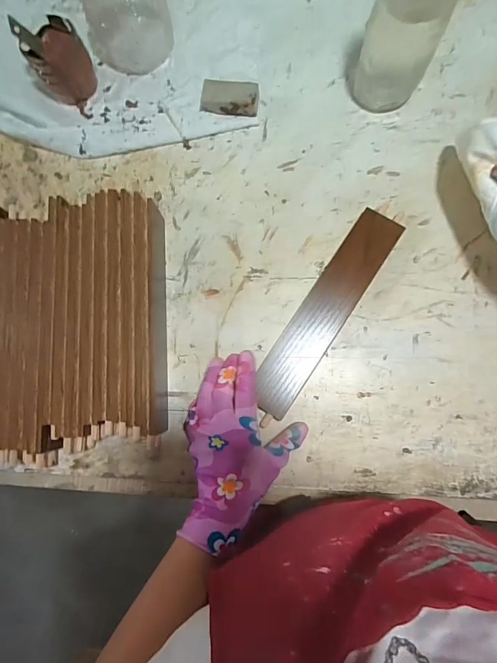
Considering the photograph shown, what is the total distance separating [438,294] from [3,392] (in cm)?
49.0

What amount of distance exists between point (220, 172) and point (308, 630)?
0.451 meters

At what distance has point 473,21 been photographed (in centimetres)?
47.0

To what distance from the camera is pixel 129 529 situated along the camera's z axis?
1.354 m

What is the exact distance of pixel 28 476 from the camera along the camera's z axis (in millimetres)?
413

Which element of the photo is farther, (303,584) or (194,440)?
(194,440)

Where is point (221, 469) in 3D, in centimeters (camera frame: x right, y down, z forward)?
(-2.7, 13.7, 34.7)

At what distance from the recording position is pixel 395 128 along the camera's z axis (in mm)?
453

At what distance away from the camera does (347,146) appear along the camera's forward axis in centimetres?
44.9

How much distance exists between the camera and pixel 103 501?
1361 millimetres

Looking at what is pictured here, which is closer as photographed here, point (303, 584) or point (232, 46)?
point (303, 584)

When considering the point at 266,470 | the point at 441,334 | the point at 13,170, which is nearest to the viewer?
the point at 266,470

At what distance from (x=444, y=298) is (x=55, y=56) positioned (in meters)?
0.531

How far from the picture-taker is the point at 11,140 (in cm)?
47.5

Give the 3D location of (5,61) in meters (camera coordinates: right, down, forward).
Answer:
(-0.326, -0.361, 0.477)

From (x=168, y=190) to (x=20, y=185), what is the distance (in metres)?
0.200

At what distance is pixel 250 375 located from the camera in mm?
357

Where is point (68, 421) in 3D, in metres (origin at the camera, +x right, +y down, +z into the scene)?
(-0.188, 0.094, 0.362)

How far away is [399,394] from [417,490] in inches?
3.99

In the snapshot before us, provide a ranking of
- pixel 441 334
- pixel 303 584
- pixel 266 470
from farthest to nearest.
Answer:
pixel 441 334 → pixel 266 470 → pixel 303 584

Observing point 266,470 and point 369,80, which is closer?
point 266,470

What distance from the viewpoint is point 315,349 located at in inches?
16.06

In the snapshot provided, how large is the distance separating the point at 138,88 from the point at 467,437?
581mm
